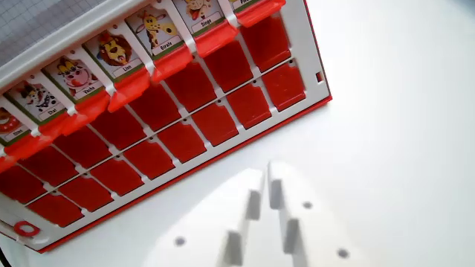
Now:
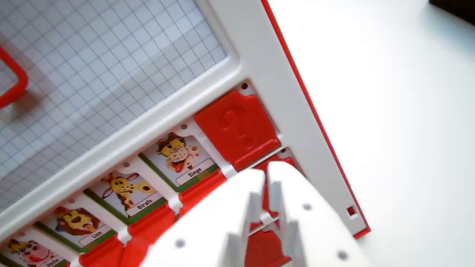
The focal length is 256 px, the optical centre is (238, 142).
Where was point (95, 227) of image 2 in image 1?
[127, 61]
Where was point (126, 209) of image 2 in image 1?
[152, 47]
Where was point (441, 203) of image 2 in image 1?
[384, 83]
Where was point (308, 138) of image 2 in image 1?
[293, 2]
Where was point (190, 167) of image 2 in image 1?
[203, 17]
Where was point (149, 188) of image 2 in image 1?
[171, 30]
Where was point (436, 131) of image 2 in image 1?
[389, 30]
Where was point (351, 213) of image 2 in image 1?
[318, 80]
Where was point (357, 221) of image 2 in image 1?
[322, 87]
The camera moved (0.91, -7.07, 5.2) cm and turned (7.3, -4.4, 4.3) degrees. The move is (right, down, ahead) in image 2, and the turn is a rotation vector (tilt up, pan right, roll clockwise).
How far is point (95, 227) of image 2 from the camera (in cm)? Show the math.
In image 1: (127, 61)
Lens distortion: small
Corrected for the turn = (127, 61) rotated by (-7.3, 4.4, -4.3) degrees = (148, 105)
Shift in y = 105 − 227 = -122 px
Pixels from centre = 105 − 142 = -37 px
Depth = (focal length × move down − pixels from centre × move ahead) / shift = (256 × (-7.07) − (-37) × 5.2) / (-122) = (-1809.92 − (-192.4)) / (-122) = -1617.52 / (-122) = 13.3 cm
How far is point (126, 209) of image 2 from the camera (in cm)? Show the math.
In image 1: (152, 47)
Lens distortion: small
Corrected for the turn = (152, 47) rotated by (-7.3, 4.4, -4.3) degrees = (171, 90)
Shift in y = 90 − 209 = -119 px
Pixels from centre = 90 − 142 = -52 px
Depth = (focal length × move down − pixels from centre × move ahead) / shift = (256 × (-7.07) − (-52) × 5.2) / (-119) = (-1809.92 − (-270.4)) / (-119) = -1539.52 / (-119) = 12.9 cm
